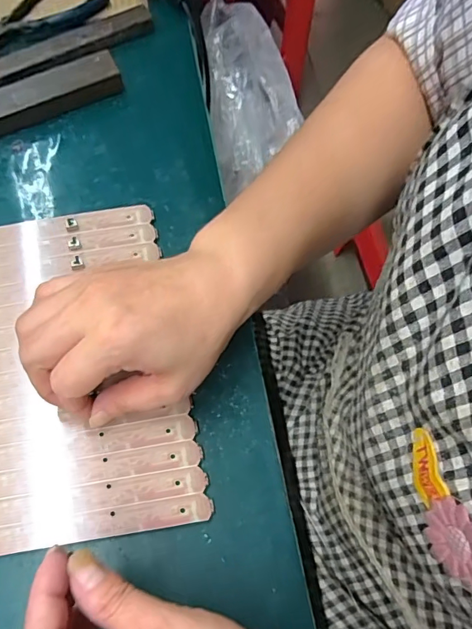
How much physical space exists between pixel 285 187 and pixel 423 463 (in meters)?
0.178

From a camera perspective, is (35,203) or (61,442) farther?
(35,203)

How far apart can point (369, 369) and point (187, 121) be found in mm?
269

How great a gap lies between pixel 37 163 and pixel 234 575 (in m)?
0.349

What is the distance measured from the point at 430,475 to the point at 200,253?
0.548 feet

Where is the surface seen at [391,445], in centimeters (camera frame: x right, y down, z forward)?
(8.0, 7.2, 23.9)

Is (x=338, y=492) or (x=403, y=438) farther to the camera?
(x=338, y=492)

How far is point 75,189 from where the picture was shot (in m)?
0.371

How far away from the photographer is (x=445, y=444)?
0.679ft

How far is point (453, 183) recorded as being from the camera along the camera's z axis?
0.233m

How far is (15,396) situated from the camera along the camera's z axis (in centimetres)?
26.8

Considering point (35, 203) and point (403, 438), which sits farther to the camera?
point (35, 203)

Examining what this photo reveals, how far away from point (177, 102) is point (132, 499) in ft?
1.102

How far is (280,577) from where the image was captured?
0.770ft

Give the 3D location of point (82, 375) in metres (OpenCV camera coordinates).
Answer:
(-0.080, 0.032, 0.220)

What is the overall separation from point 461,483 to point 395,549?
0.137 m

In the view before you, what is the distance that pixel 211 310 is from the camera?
248 millimetres

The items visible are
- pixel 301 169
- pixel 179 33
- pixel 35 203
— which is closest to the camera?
pixel 301 169

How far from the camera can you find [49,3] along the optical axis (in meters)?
0.469

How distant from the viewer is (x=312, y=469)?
0.386 metres

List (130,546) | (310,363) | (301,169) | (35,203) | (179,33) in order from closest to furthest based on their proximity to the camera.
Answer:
(130,546), (301,169), (35,203), (310,363), (179,33)

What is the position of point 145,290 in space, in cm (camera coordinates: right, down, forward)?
(-4.9, -0.9, 23.9)

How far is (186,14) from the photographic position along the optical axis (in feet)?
1.591
